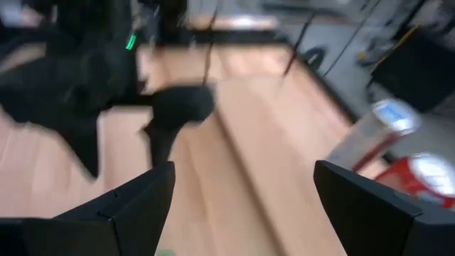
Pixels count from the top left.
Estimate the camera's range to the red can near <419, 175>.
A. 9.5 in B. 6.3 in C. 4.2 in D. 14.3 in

A

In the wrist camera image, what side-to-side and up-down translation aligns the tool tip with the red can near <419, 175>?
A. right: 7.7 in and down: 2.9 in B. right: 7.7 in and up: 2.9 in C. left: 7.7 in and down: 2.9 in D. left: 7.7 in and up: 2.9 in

A

